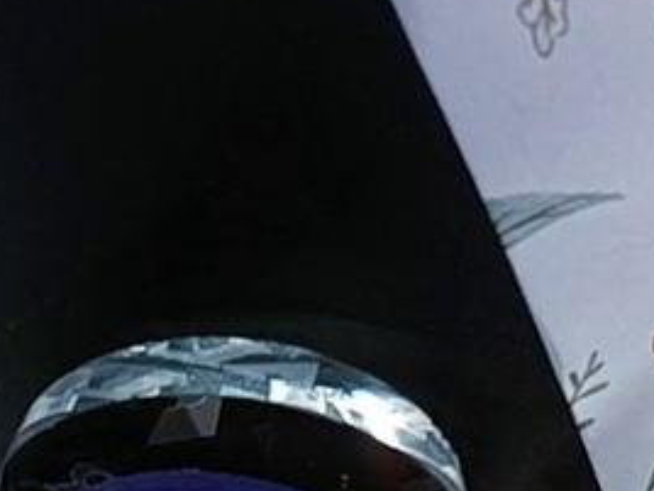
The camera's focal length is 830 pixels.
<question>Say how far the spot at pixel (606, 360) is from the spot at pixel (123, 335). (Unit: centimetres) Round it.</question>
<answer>About 5 centimetres.</answer>
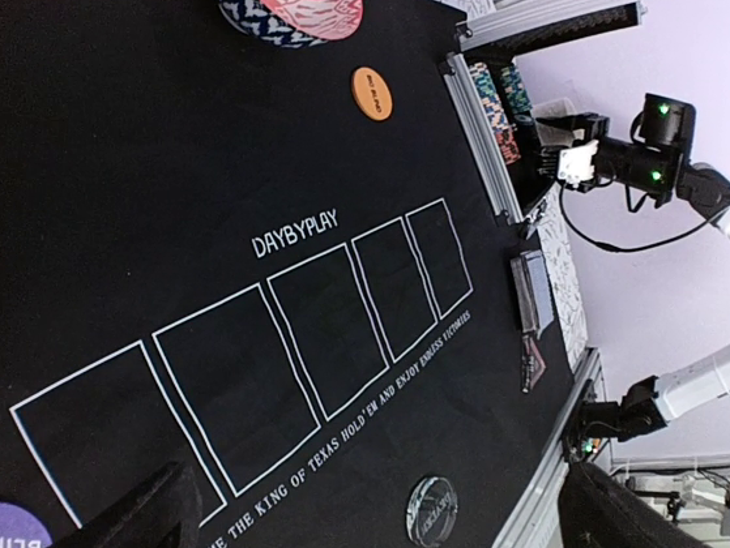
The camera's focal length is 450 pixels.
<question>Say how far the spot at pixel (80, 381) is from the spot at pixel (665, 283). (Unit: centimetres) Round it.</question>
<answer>About 88 centimetres.</answer>
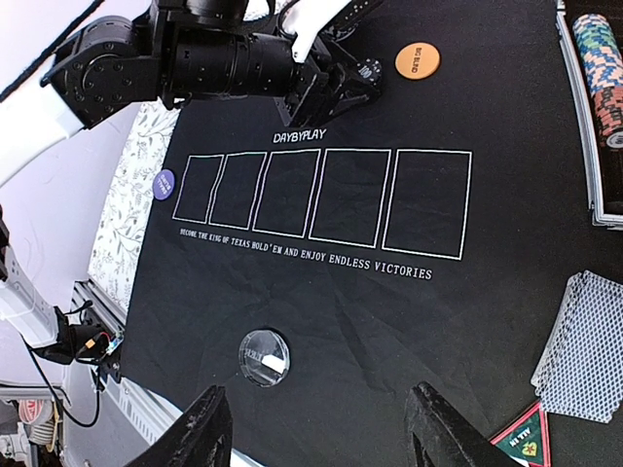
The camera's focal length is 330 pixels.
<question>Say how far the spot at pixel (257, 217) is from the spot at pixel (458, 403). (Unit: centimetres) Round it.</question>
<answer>About 28 centimetres.</answer>
